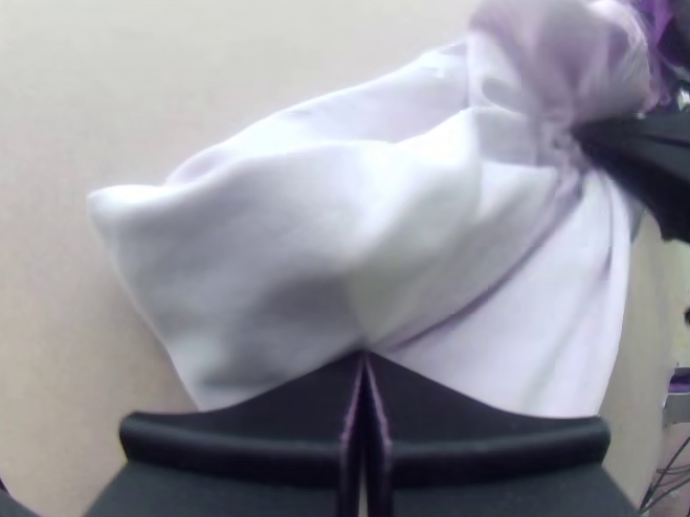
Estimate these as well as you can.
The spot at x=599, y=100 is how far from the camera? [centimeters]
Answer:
~13.2 cm
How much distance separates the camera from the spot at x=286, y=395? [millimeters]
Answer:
~66 mm
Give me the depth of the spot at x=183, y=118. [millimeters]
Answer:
~107 mm
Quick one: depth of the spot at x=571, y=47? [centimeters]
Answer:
~12.1 cm
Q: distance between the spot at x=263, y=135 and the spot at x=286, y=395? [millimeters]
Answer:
~86 mm
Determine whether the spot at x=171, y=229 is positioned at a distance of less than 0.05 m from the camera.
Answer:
No
